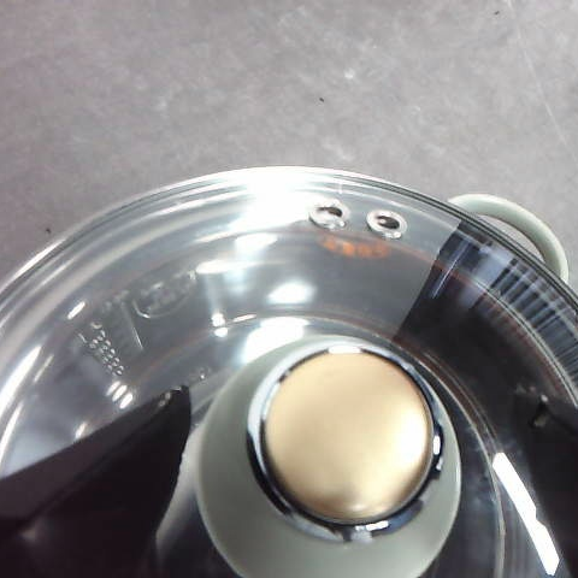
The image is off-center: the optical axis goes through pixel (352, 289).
> Assuming the axes x right, y up, z backward, what is the location of the round knob in cm relative to the camera?
(-0.2, -3.5, -12.9)
> Give me the signed offset of the steamer side handle from the camera along each of the axes x right, y up, z backward, in cm.
(8.2, 3.2, -26.2)
